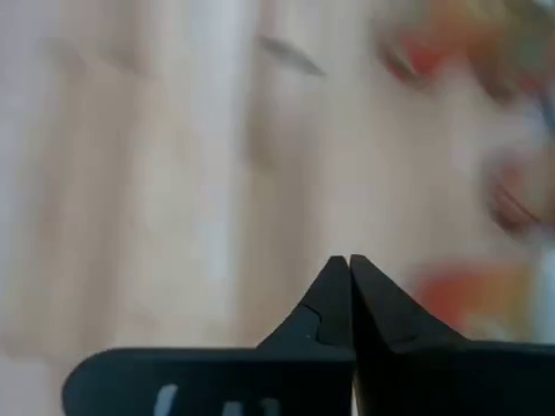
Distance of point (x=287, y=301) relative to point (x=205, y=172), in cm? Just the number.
14.8
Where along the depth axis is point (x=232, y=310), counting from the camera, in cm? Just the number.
34.8
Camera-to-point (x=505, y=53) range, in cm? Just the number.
26.3
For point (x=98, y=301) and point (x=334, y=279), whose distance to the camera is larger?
point (x=98, y=301)
